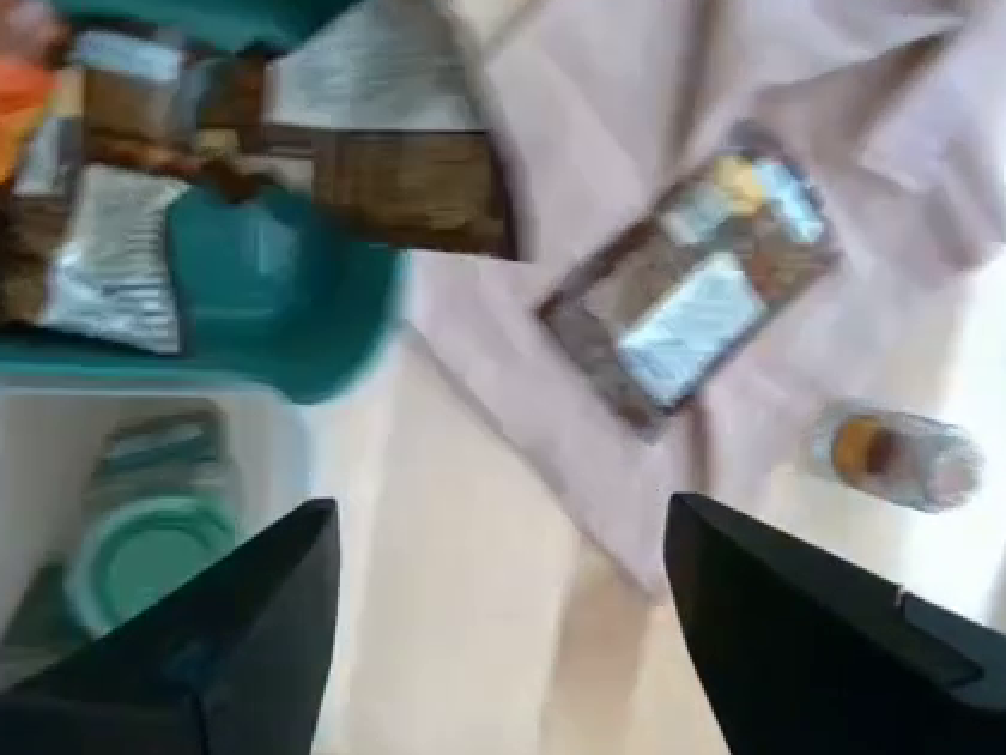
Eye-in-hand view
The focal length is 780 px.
The distance from the camera to the beige-pink cloth is 32.8cm.
The object referred to as the packet @ (662, 305) is roughly 12.3cm long.
The z-distance from the camera to the packet @ (662, 305) is 32.7cm.
